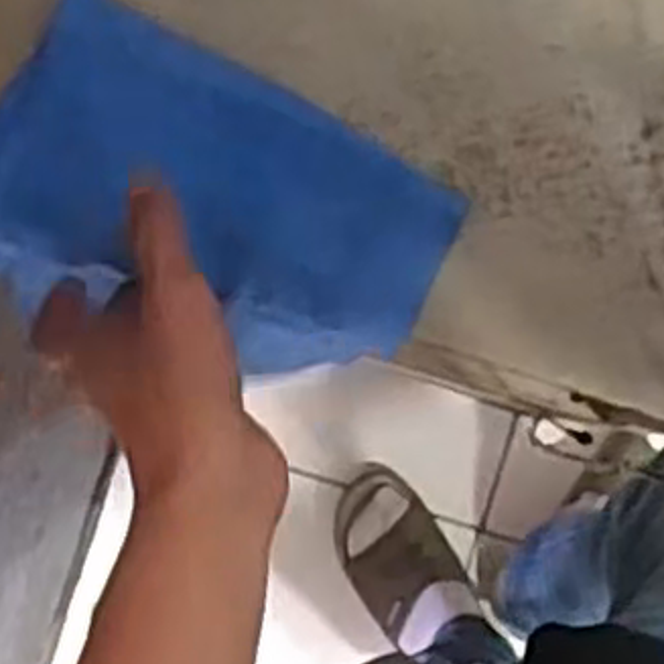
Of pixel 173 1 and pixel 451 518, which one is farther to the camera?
pixel 451 518

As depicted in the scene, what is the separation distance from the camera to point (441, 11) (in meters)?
0.558

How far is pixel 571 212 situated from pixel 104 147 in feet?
0.629

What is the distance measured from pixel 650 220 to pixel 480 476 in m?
0.896

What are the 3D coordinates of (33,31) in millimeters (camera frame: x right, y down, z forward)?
(-128, -129, 570)

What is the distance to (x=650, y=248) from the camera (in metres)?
0.553

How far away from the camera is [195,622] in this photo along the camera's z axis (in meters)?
0.442

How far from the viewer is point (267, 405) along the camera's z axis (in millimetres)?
1406

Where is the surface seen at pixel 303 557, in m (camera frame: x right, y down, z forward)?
(-0.031, 0.245, 1.465)

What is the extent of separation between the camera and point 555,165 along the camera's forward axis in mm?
555

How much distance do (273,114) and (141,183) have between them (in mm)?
61

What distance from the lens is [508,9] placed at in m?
0.556

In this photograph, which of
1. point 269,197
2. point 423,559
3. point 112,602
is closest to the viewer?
point 112,602

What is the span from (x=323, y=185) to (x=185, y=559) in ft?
0.563

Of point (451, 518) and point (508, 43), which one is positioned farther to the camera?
point (451, 518)

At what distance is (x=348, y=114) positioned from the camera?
565mm

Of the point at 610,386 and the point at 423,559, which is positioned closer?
the point at 610,386

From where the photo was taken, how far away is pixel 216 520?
0.455 metres

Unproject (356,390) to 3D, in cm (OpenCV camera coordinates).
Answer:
(2.5, 6.2, 141.2)

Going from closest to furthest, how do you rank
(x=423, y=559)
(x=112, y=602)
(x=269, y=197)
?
1. (x=112, y=602)
2. (x=269, y=197)
3. (x=423, y=559)

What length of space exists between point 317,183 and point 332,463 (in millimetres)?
906

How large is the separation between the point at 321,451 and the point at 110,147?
90.8 centimetres

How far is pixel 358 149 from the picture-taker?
1.788ft
